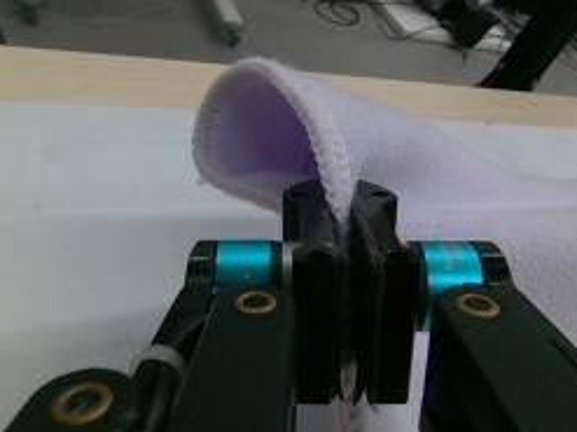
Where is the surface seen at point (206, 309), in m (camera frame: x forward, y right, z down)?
(0.078, -0.012, 0.014)

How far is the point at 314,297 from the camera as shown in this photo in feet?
0.261

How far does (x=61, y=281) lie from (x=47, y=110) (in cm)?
9.4

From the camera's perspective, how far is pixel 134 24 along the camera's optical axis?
1.486 metres

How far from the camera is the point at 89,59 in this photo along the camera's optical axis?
29.7 centimetres

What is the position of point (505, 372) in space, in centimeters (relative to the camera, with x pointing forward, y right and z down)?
(5.9, 2.5, 1.8)

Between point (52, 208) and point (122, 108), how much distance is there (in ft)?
0.241

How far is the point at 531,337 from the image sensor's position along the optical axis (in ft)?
0.211

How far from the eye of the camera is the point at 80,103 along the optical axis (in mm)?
242

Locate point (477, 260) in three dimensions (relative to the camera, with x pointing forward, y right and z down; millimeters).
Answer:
(82, 30, 7)

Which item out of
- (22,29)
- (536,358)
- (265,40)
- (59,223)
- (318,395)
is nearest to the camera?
(536,358)

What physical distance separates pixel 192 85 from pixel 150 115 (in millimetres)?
64

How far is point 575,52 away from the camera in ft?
8.922

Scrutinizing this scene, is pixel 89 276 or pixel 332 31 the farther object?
pixel 332 31

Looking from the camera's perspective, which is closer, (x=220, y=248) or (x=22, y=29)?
(x=220, y=248)

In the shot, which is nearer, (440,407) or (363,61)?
(440,407)

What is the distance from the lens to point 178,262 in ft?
0.660

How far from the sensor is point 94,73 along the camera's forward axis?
0.943 ft

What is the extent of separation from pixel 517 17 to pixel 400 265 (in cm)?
299.4

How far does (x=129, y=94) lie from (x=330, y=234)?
0.228 m

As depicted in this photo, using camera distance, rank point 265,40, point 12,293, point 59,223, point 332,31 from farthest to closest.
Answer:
point 332,31 → point 265,40 → point 59,223 → point 12,293

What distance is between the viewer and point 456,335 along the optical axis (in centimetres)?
6.6

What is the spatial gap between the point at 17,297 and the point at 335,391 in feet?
0.431
